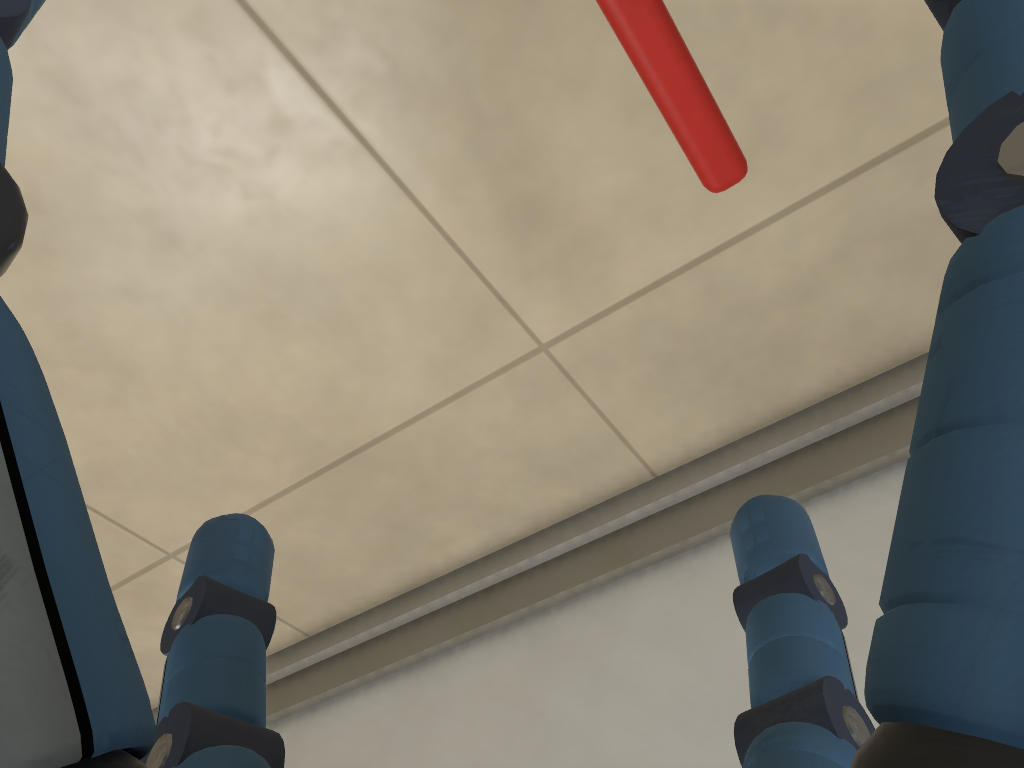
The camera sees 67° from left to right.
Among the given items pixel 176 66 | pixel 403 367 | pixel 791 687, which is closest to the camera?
pixel 791 687

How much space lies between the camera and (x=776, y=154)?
0.695 metres

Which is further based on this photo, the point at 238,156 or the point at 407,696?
the point at 407,696

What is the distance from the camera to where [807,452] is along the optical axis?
2.928 feet

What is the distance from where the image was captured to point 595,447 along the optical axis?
0.936 meters

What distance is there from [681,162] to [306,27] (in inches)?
13.22

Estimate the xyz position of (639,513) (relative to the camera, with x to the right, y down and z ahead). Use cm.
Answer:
(15.9, 16.2, 96.7)

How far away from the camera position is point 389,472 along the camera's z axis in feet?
3.119

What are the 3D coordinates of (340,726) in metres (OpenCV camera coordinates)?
(-0.241, 0.481, 1.088)

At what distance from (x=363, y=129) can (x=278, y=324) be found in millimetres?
234

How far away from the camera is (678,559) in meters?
0.930

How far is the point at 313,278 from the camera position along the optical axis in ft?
2.499

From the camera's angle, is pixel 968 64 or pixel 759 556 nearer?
pixel 968 64

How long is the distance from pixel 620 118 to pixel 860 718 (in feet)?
2.004

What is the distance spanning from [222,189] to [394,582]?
61.9 centimetres

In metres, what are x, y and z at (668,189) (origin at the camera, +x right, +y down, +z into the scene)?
(0.144, -0.179, 0.714)

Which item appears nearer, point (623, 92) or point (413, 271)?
point (623, 92)

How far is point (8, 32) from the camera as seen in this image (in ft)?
0.261

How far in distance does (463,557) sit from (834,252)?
2.018 ft

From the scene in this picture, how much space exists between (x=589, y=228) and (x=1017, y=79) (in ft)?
2.241

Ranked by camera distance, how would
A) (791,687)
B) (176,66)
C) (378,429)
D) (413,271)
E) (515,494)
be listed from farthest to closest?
(515,494)
(378,429)
(413,271)
(176,66)
(791,687)

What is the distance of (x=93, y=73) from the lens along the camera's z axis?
625 millimetres

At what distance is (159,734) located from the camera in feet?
0.421
